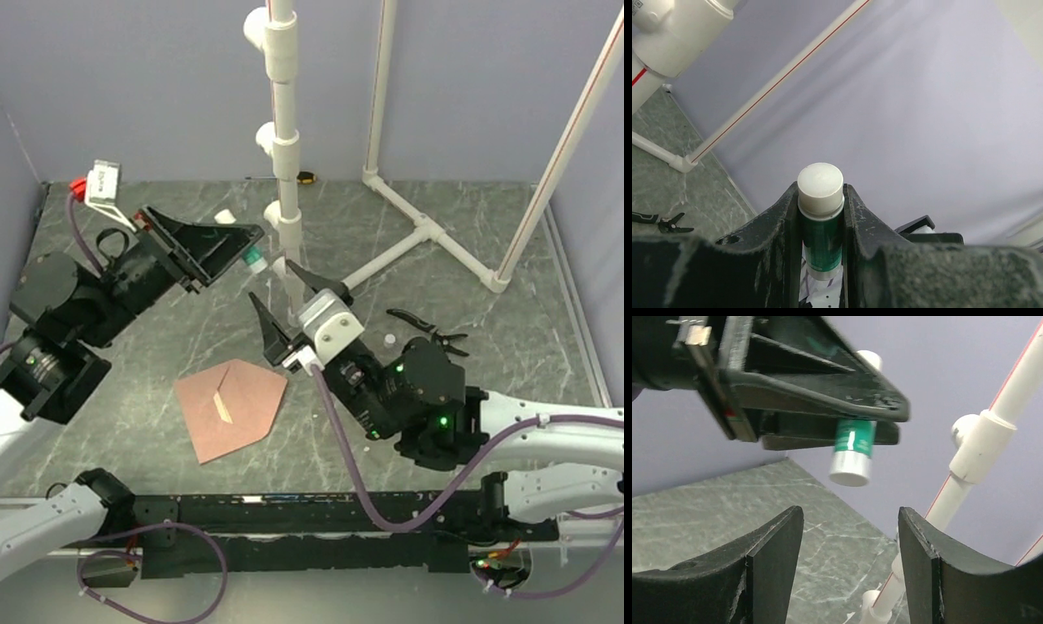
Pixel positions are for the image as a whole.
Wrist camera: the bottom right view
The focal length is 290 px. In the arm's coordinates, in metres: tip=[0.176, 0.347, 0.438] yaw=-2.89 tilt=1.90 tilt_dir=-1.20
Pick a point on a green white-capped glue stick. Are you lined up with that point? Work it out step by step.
Green white-capped glue stick: pixel (853, 446)
Going straight down, the gripper lands at: (850, 512)
Offset right in the image ≈ -0.010 m
Offset up in the image ≈ 0.007 m
Image right, in the arm's axes = (cos(yaw), sin(yaw)) = (cos(-2.89), sin(-2.89)) = (-0.969, -0.249)
Image up, in the arm's axes = (-sin(yaw), cos(yaw)) = (0.249, -0.969)
Move = offset right · image right + offset up · image up = -0.010 · (-0.969, -0.249) + 0.007 · (0.249, -0.969) = (0.011, -0.004) m
Goal = tip + move = (0.176, 0.347) + (0.011, -0.004) = (0.187, 0.343) m
Length of the move = √(0.011² + (-0.004)²) = 0.012 m
Lined up (within 0.02 m)? 0.012 < 0.02, so yes
